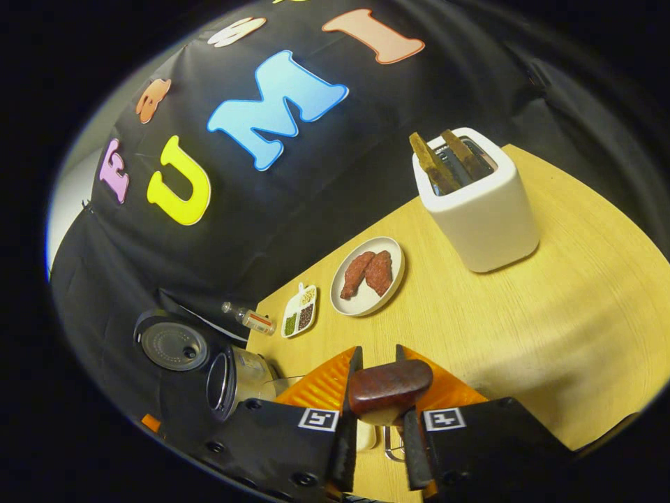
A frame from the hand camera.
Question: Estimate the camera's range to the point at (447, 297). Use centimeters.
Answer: 29.6 cm

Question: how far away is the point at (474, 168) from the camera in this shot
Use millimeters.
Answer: 187 mm

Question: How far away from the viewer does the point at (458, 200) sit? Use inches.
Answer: 7.5 in

